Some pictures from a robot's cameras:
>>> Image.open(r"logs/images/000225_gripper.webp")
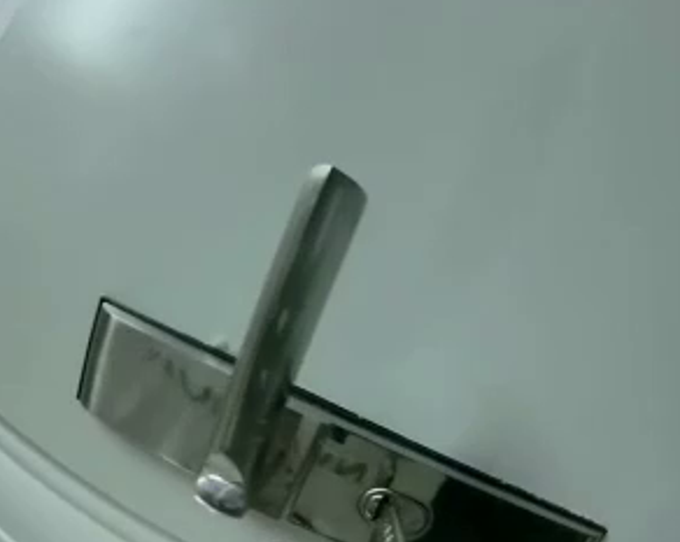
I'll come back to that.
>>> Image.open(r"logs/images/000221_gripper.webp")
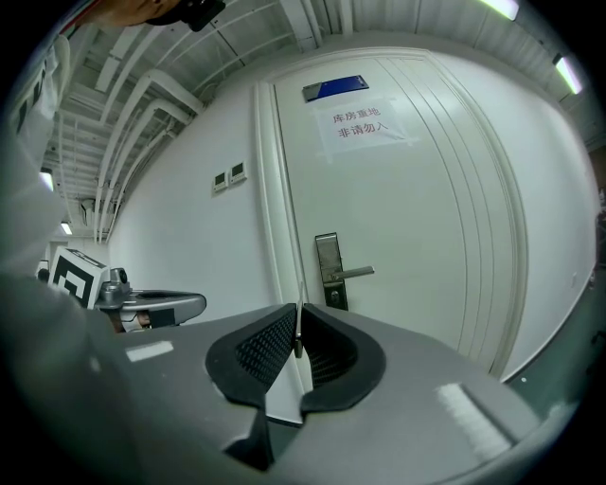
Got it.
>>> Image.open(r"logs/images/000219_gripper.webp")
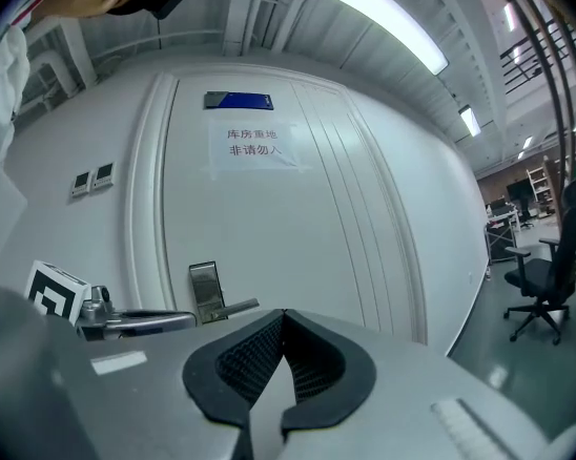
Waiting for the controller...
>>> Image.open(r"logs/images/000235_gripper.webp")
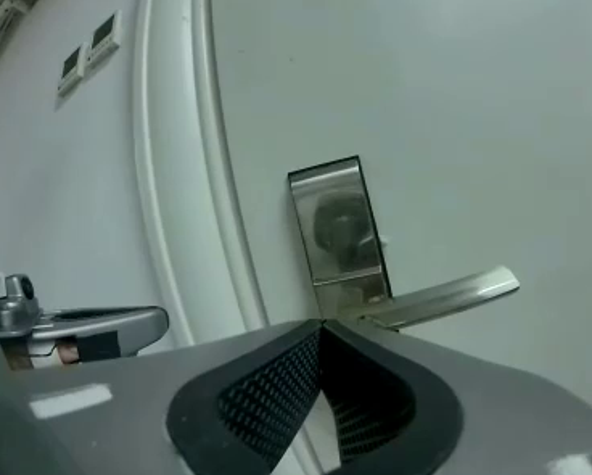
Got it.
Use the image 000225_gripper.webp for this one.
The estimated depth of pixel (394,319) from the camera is 6.6 inches.
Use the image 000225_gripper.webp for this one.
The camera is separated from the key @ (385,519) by 5.6 inches.
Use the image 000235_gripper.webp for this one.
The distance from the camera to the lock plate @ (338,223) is 8.1 inches.
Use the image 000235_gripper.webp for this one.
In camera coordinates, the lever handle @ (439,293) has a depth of 5.9 inches.
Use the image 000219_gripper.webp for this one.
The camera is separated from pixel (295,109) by 24.5 inches.
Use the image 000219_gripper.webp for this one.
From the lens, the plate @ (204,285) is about 14.1 inches away.
